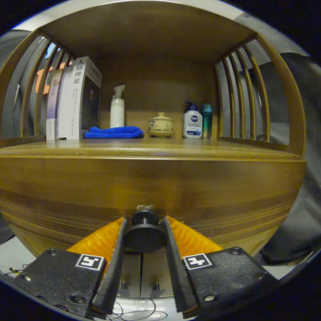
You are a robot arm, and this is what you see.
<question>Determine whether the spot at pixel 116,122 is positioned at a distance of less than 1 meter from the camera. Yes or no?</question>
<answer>yes</answer>
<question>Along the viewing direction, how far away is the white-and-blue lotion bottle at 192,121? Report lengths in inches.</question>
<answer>17.4 inches</answer>
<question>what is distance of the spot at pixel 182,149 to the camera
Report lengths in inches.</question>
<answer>5.4 inches</answer>
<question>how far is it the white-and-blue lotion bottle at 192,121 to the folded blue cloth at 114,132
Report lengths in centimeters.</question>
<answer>25.5 centimeters</answer>
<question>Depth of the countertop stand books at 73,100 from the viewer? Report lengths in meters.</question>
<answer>0.273 meters</answer>
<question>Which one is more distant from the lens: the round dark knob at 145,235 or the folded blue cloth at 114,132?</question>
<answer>the folded blue cloth</answer>
